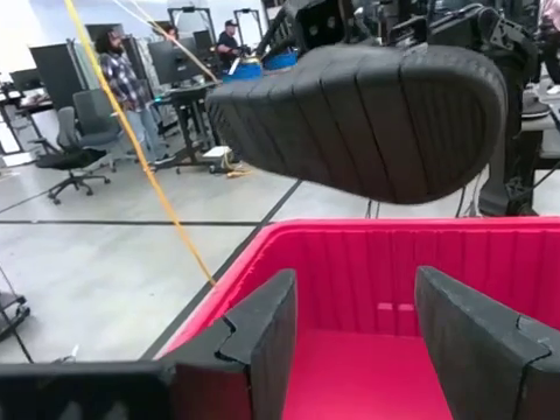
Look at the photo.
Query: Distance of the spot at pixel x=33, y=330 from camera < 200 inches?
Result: Yes
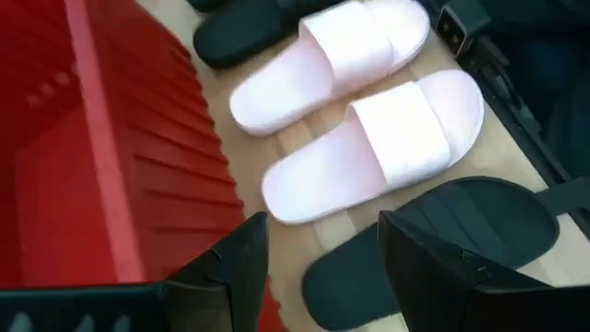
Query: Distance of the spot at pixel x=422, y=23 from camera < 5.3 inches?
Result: No
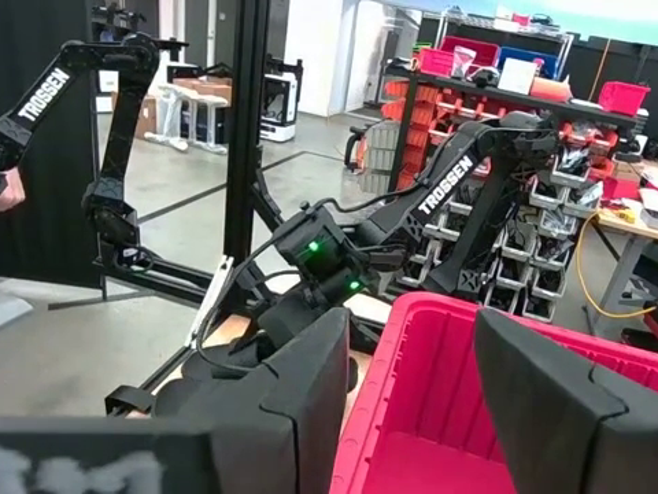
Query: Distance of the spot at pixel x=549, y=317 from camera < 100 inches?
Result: Yes
